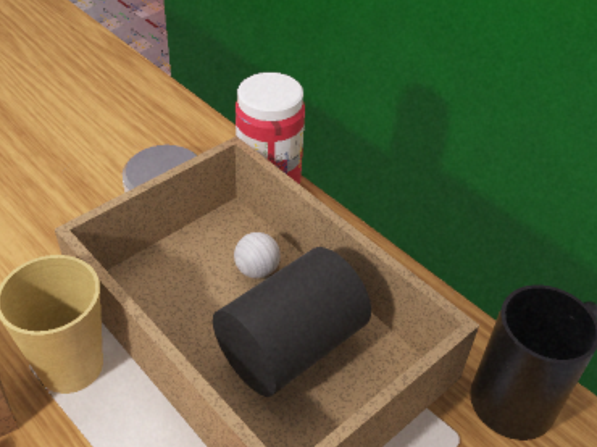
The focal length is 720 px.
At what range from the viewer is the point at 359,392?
60.1cm

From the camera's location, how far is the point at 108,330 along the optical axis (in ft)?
2.081

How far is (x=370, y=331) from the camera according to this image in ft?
2.114

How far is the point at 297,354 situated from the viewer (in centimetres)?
55.1

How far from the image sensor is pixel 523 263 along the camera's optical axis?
3.562 ft

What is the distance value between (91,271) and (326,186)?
856 mm

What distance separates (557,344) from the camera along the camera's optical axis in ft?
1.912

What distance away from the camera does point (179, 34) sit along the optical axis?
1519 mm

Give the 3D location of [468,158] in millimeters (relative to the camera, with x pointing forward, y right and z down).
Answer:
(1066, 249, -95)

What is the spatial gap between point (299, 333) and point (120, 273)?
0.701 ft

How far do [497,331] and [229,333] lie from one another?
20.3 centimetres

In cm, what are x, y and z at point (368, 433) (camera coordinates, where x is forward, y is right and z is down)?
(52.4, 5.0, 15.0)

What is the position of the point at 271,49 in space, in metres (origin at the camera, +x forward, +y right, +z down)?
(1.299, -0.048, -0.314)

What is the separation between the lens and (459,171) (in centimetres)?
109.4

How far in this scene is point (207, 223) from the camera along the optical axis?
0.728m
